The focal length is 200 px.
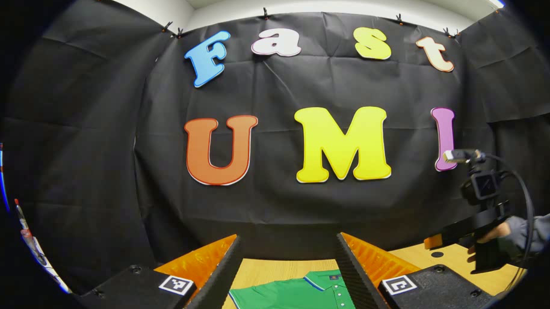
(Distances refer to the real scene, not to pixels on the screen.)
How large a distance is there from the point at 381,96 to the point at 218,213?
2.713 feet

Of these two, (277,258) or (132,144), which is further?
(132,144)

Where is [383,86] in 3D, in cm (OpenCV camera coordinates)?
(45.6, -33.5, 68.2)

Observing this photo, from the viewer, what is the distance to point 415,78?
0.646 meters

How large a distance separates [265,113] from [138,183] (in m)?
0.650

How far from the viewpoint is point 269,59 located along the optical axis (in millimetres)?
815

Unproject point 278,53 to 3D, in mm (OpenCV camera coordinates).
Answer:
(8, -558, 821)

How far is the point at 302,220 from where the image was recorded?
2.028 ft

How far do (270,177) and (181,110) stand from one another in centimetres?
55.7

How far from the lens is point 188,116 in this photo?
80.4 cm

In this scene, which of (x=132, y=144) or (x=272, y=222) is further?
(x=132, y=144)

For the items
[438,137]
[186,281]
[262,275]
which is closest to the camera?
[186,281]

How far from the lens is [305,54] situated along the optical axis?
2.629 feet

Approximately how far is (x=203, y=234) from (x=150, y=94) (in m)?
0.790

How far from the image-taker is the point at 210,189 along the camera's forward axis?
68.7cm

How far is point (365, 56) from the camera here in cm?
74.3

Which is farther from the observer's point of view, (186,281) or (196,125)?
(196,125)

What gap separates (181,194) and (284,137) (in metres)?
0.481

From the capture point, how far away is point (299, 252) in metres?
0.612

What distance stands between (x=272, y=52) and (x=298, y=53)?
0.128 meters

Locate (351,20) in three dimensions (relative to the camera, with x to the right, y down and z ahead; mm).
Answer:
(427, -921, 810)

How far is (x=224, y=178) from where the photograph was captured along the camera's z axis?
692 mm

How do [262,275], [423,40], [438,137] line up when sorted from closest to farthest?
[262,275]
[438,137]
[423,40]
